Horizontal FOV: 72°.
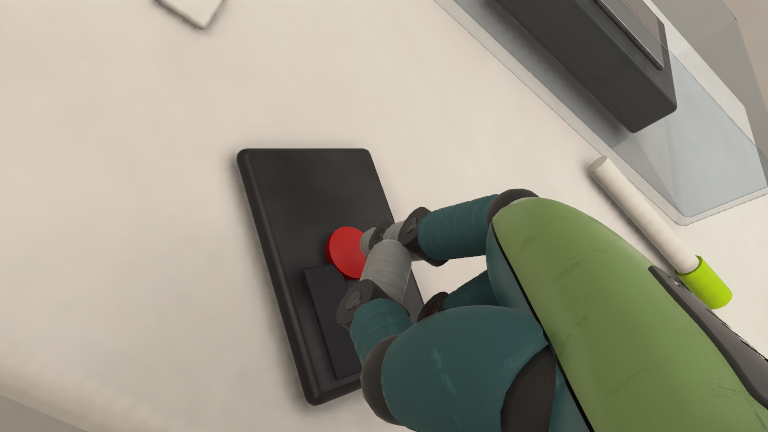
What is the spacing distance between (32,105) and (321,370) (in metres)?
0.154

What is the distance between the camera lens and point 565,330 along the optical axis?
9.3cm

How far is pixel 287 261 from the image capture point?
230 mm

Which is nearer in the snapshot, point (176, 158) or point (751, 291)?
point (176, 158)

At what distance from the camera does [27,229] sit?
0.184 meters

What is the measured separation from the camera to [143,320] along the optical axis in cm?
19.5

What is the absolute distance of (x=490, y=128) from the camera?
0.394 meters

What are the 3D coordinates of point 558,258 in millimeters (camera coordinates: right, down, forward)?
(35, 9, 107)

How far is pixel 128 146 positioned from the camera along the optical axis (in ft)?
0.717

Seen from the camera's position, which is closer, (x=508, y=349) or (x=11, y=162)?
(x=508, y=349)

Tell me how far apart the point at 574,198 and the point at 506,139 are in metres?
0.080

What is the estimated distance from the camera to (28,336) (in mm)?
172

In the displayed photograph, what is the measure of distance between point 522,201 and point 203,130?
0.166 m

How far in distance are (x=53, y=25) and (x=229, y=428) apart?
180mm

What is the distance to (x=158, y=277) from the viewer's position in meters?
0.204

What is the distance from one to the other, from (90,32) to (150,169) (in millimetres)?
68

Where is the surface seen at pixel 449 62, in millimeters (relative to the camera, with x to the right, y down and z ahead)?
(49, -116, 397)

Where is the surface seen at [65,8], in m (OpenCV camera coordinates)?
(-0.137, -0.089, 0.227)

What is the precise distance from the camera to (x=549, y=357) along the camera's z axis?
9.4 centimetres

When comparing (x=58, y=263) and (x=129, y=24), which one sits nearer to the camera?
(x=58, y=263)

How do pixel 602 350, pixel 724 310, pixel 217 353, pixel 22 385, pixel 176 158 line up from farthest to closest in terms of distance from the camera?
pixel 724 310, pixel 176 158, pixel 217 353, pixel 22 385, pixel 602 350

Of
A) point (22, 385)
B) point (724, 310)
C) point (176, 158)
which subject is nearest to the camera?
point (22, 385)

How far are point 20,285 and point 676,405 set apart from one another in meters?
0.193
